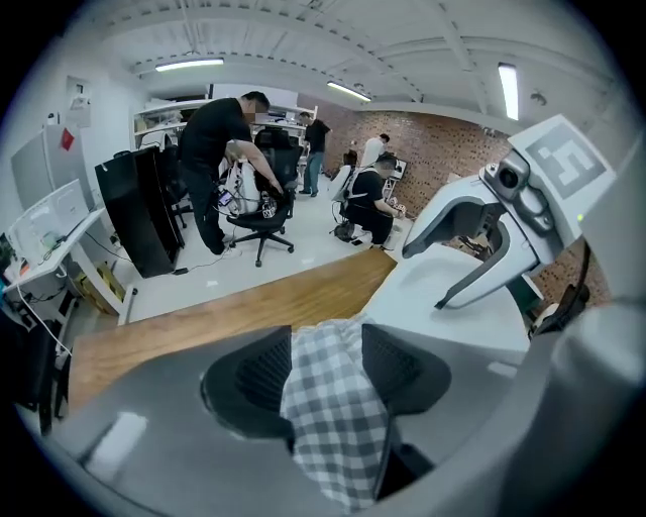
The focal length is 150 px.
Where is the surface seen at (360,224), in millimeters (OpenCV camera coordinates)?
(354, -308, 1623)

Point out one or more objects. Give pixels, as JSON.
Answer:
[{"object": "checked cloth", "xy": [333, 405]}]

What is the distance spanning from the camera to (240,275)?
1.145m

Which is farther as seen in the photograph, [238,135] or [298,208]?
[298,208]

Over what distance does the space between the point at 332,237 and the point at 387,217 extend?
0.684 meters

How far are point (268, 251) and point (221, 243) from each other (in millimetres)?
454

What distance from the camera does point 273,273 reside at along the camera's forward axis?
1239mm

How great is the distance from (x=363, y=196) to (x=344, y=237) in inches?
22.73

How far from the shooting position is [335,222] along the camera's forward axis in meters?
2.186

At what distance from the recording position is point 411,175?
2.883 metres

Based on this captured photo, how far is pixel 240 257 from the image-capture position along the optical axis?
1.286 meters

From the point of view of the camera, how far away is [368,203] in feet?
4.751

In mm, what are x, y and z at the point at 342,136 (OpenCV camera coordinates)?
(438, -3546, 3995)

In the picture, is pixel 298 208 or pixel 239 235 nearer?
pixel 239 235

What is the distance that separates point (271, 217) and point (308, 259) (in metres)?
0.528

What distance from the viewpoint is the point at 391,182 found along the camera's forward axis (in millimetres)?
3123

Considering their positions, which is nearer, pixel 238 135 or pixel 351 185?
pixel 238 135

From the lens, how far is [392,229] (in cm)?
173.7
